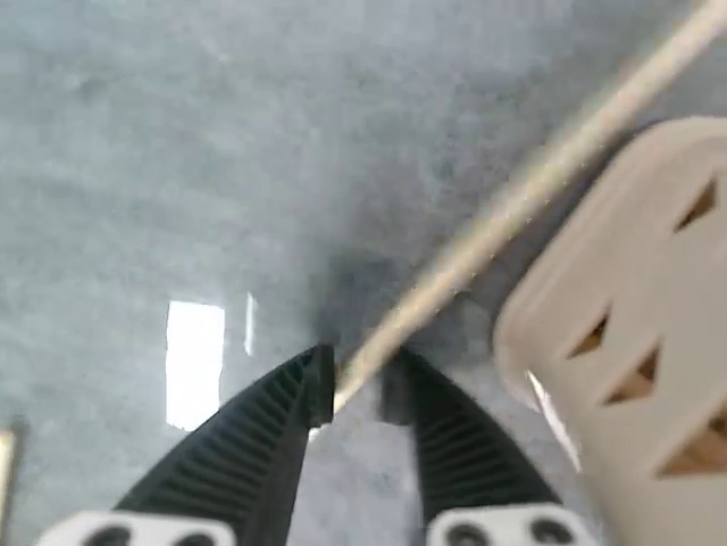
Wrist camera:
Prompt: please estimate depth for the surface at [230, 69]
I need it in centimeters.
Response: 9.7

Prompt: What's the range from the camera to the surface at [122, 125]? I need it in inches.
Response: 4.0

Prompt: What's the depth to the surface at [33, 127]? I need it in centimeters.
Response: 10.1

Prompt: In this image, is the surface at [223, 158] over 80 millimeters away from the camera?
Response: yes

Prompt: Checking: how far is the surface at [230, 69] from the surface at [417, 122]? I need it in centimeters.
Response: 3.7

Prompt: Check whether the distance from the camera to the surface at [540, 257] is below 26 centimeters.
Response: yes

